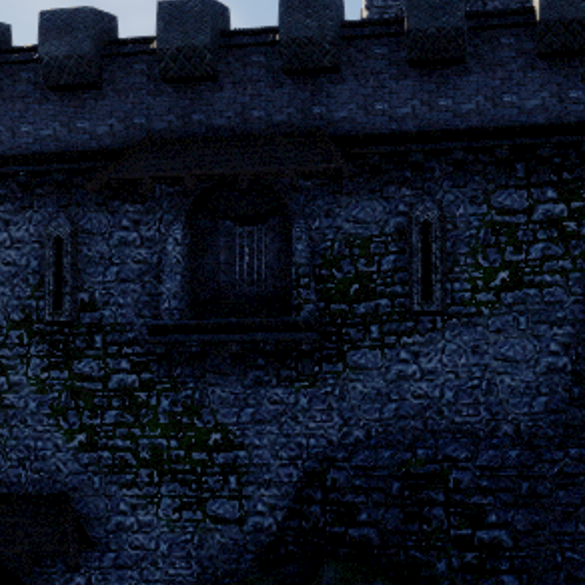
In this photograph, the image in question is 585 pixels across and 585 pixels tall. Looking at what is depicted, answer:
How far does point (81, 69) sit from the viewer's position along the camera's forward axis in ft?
58.5

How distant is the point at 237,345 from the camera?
51.8 ft

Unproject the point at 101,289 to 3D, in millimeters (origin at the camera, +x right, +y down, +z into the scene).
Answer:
(-4628, 77, 17509)

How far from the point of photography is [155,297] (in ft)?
56.0

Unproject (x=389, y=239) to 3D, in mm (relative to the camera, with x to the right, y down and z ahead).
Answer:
(2416, -1219, 15640)

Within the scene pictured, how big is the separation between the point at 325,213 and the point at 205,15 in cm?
537

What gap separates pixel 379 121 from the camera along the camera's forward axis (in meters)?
15.9

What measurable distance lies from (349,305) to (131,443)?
643 centimetres

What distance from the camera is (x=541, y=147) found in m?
14.7

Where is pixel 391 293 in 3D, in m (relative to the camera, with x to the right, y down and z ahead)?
(2.43, 0.07, 15.36)

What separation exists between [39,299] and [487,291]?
446 inches

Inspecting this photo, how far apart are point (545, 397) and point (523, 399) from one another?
507 mm

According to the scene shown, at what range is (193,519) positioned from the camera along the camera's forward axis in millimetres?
15678

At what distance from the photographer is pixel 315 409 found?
15.3 metres

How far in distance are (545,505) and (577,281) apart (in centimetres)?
522

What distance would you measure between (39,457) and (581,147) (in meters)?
15.2

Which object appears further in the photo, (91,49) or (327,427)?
(91,49)

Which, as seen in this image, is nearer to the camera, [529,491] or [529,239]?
[529,491]

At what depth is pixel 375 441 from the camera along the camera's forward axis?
14713mm

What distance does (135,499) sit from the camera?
53.2 feet

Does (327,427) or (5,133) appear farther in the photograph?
(5,133)

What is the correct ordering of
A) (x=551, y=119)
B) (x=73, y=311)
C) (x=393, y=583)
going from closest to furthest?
(x=393, y=583)
(x=551, y=119)
(x=73, y=311)

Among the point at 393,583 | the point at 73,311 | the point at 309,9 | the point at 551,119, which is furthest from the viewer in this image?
the point at 73,311
